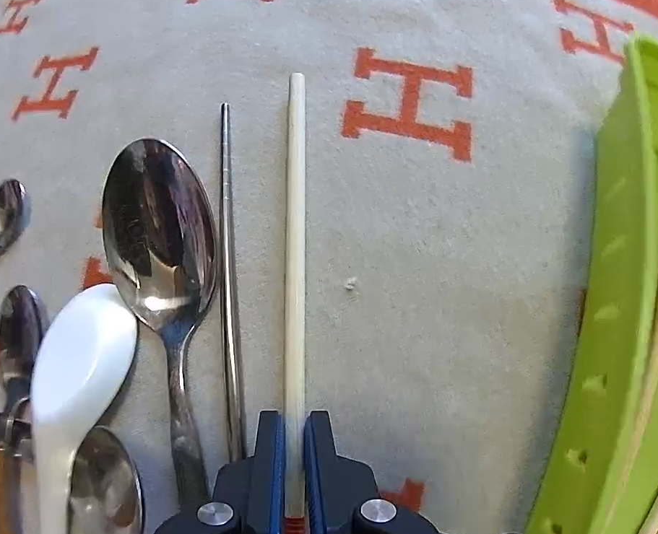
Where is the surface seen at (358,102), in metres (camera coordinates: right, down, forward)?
(0.012, -0.062, 0.157)

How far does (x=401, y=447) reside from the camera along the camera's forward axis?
124 millimetres

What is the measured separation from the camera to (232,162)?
0.511 feet

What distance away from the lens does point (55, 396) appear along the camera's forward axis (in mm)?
120

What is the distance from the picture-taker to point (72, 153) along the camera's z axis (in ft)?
0.552

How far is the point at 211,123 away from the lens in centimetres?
16.2

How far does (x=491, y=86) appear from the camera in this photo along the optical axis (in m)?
0.155

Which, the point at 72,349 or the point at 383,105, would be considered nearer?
the point at 72,349

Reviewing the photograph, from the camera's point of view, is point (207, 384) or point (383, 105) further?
point (383, 105)

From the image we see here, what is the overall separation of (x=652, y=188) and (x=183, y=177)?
0.440 ft

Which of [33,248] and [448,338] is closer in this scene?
[448,338]

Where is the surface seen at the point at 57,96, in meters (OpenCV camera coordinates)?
(-0.132, -0.091, 0.181)

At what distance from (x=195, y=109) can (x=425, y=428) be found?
14.5cm

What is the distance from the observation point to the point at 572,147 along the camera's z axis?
14.5 cm

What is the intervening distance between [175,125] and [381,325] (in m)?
0.111

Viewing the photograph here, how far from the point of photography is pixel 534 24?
163 millimetres

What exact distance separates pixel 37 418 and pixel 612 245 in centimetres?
19.1

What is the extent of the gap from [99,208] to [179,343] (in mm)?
68

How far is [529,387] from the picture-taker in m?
0.125

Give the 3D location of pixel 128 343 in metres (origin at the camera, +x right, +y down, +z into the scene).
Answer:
(-0.066, 0.024, 0.135)

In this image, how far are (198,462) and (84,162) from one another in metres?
0.132
